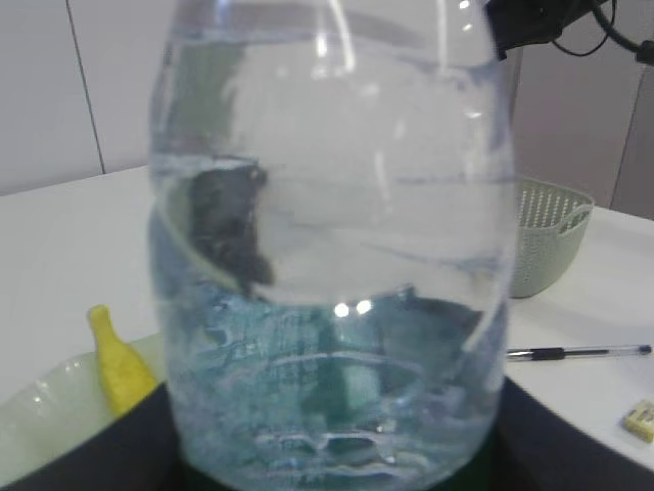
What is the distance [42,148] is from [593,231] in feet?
2.990

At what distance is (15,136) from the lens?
86.3cm

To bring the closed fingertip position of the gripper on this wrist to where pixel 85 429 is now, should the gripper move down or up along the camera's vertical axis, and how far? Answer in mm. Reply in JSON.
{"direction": "down", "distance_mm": 114}

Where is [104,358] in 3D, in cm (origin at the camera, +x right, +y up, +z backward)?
(-16.6, -9.6, -37.6)

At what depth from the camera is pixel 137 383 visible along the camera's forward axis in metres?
0.373

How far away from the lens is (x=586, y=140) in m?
1.721

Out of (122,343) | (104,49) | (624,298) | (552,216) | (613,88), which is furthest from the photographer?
(613,88)

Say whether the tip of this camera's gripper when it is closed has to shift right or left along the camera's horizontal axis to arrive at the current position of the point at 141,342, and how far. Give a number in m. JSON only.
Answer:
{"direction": "left", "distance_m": 0.152}

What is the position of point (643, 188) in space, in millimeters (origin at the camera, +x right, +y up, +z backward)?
(1026, 131, -1649)

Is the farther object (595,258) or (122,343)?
(595,258)

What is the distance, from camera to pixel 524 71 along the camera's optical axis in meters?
1.739

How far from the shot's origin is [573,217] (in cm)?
57.3

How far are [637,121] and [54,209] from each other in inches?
64.34

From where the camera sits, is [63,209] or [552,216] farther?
[63,209]

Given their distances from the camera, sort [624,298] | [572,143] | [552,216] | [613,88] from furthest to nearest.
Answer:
[572,143], [613,88], [552,216], [624,298]

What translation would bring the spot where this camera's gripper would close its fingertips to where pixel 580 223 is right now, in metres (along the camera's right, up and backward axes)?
(0.277, 0.038, -0.438)

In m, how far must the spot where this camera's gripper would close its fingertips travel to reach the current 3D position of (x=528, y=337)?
0.434

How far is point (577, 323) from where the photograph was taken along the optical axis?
1.698 ft

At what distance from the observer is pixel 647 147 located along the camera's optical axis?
62.68 inches

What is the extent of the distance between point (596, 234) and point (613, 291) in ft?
0.528

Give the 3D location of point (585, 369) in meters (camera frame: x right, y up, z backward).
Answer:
(0.231, -0.126, -0.455)

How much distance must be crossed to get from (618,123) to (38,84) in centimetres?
163.0

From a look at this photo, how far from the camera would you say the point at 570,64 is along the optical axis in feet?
5.353

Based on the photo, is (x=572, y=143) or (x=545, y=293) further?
(x=572, y=143)

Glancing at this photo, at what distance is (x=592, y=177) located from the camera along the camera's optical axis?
176.8 centimetres

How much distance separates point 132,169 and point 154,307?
54.1 centimetres

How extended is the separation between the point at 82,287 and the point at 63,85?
1.513 ft
